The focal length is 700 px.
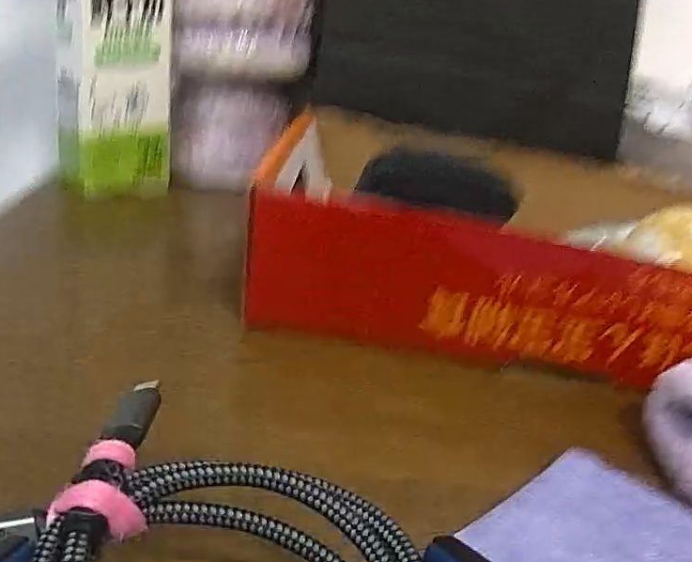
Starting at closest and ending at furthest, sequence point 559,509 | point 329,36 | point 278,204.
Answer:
point 559,509 → point 278,204 → point 329,36

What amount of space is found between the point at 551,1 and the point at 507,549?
44.0 cm

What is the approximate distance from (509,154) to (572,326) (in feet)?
0.743

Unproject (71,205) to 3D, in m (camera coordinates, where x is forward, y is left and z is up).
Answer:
(0.483, 0.198, 0.059)

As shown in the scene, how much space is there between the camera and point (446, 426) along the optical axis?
0.282 meters

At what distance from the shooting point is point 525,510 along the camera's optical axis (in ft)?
0.744

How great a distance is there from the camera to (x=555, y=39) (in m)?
0.516

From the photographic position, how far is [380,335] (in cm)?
33.3

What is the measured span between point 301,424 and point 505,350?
11.5cm

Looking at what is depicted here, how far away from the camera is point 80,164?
19.58 inches

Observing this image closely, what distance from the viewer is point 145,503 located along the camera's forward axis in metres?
0.151

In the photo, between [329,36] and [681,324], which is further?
[329,36]

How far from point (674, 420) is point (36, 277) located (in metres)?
0.329

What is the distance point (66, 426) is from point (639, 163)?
1.691ft

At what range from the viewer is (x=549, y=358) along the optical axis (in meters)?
0.330

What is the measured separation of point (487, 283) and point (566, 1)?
12.26 inches

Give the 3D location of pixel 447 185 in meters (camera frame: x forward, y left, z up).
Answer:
(0.307, -0.045, 0.043)

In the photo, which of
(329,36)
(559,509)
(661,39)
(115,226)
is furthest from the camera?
(661,39)

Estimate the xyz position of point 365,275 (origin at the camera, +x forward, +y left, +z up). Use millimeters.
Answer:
(321, -9, 2)

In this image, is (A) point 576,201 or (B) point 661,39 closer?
(A) point 576,201

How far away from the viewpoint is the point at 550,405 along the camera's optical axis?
0.310 m

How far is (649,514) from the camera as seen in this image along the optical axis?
0.232m

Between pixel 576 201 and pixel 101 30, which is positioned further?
pixel 576 201
